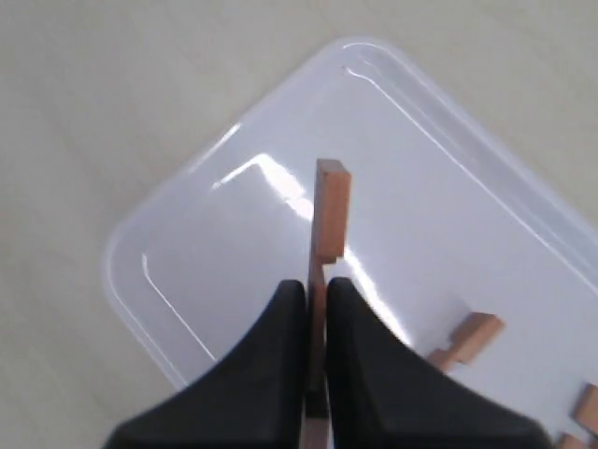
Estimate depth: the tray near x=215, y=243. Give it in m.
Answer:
I'd estimate 0.231 metres.
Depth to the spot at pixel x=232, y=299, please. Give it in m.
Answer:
The spot at pixel x=232, y=299 sits about 0.225 metres away.
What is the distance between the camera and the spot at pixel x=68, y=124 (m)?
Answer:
The depth is 0.249 metres.
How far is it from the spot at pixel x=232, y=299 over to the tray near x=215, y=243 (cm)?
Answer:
I get 2.9 centimetres.
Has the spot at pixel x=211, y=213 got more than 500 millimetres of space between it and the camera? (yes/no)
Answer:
no
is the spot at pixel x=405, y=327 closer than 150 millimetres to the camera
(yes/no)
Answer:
no
